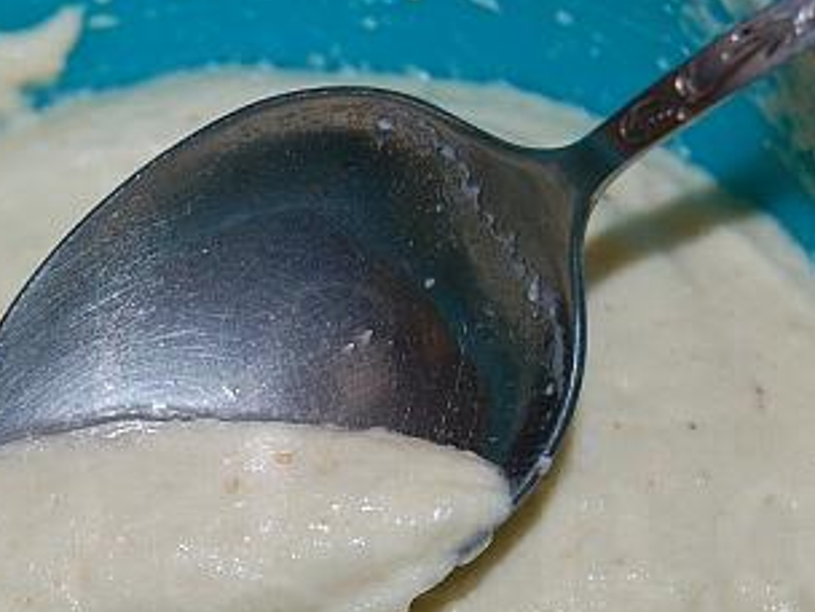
### What's the camera's distance to the spoon bowl at <306, 288>?
(A) 0.274 meters
(B) 0.194 meters
A

